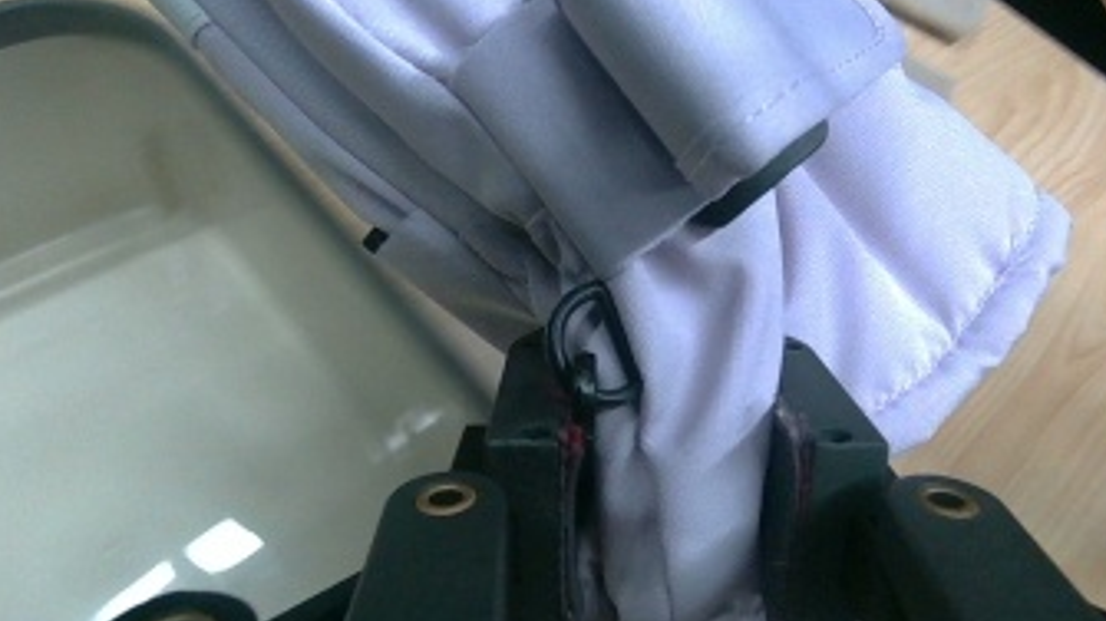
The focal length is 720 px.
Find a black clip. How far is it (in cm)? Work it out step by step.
Position in the image: (576, 371)
Opposite edges: (568, 293), (609, 408)
Size in the image = sqrt((609 - 568)^2 + (408 - 293)^2) = 122 px
Real size: about 1.4 cm
Distance from the camera = focal length * real size / size in the image = 720 * 1.4 / 122 = 8.3 cm
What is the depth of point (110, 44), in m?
0.230
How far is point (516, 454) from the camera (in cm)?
7.7
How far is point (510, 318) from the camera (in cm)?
10.0
